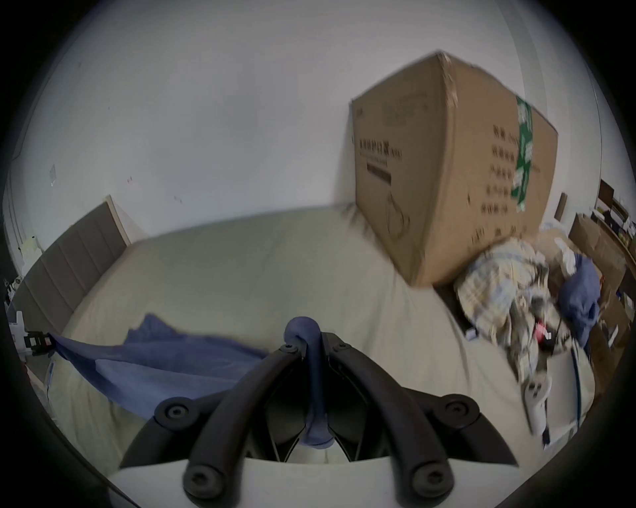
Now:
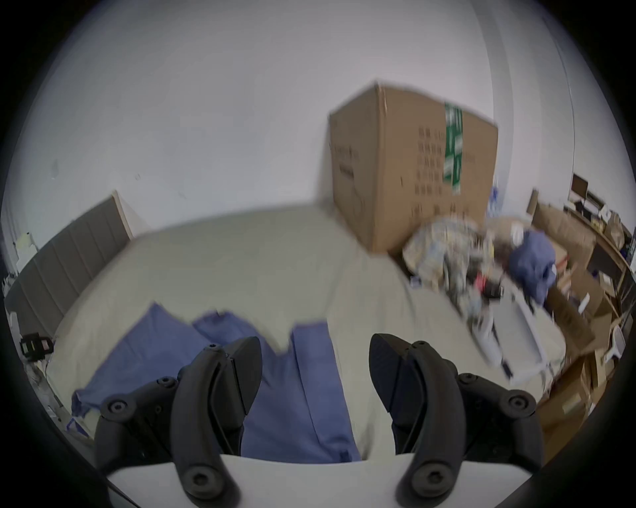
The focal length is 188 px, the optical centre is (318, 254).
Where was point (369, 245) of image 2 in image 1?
[410, 276]
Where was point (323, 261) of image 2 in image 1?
[348, 298]
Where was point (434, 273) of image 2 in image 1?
[494, 321]
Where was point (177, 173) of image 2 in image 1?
[167, 172]
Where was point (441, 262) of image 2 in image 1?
[506, 310]
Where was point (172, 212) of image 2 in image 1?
[166, 216]
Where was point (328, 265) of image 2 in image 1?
[356, 304]
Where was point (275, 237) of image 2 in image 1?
[283, 253]
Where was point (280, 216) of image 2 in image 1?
[289, 220]
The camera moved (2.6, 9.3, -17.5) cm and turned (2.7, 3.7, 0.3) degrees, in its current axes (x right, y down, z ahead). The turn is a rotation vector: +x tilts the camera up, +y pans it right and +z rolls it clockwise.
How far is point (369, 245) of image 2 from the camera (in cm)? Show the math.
Same point in image 1: (410, 276)
Lens distortion: too large to triangulate
Estimated depth ~ 58.6 cm
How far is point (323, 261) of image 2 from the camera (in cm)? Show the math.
Same point in image 1: (348, 298)
Lens distortion: small
With the camera's turn undone = (348, 298) rotated by (-2.7, -3.7, -0.3) degrees = (336, 307)
Shift in y = 307 - 261 = 46 px
Pixels from centre = 307 - 254 = 53 px
Depth = (focal length * move down - pixels from centre * move ahead) / shift = (188 * 9.3 - 53 * (-17.5)) / 46 = (1748.4 - (-927.5)) / 46 = 2675.9 / 46 = 58.2 cm
